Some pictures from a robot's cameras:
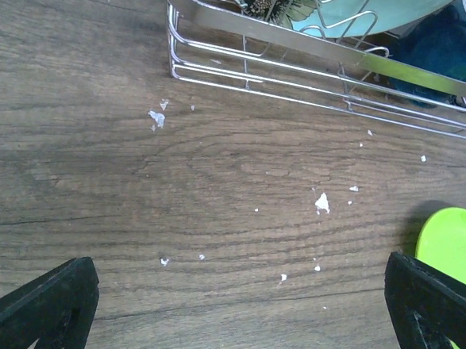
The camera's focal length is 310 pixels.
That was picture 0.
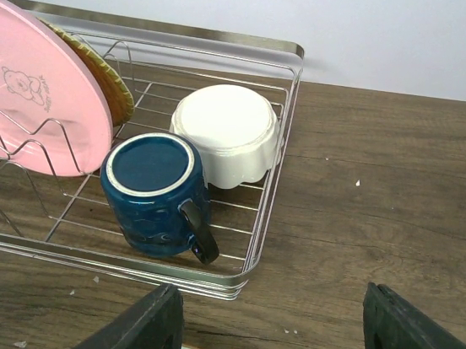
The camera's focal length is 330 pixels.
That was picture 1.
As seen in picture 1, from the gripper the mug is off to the left.
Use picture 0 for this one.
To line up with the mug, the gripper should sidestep right.
